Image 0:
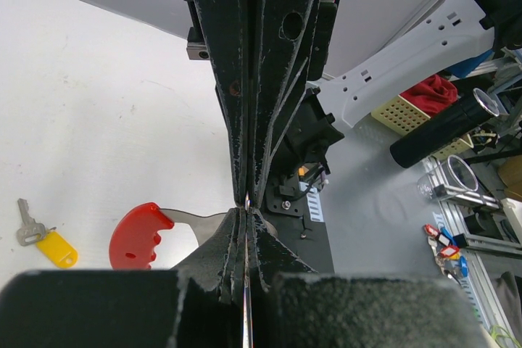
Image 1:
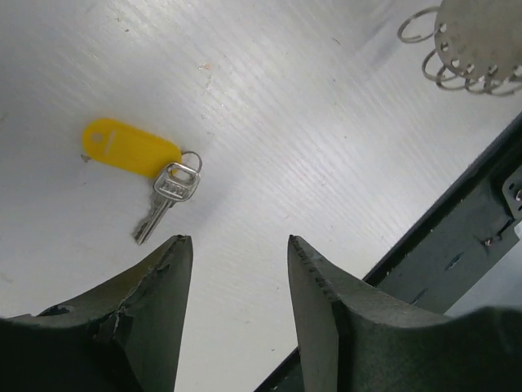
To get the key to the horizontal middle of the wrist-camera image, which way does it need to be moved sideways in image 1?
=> right
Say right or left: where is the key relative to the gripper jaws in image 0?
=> left
